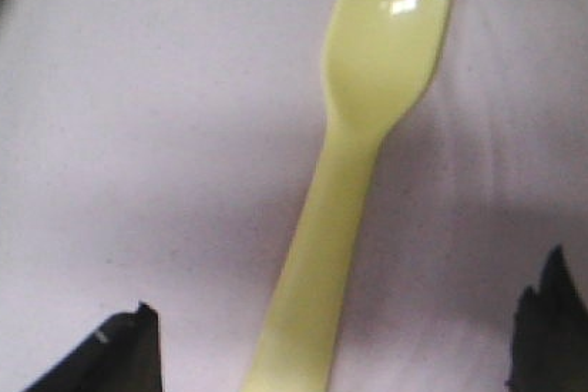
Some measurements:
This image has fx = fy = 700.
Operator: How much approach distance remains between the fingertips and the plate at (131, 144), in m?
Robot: 0.064 m
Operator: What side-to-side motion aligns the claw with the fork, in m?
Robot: 0.013 m to the right
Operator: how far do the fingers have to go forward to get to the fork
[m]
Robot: 0.065 m
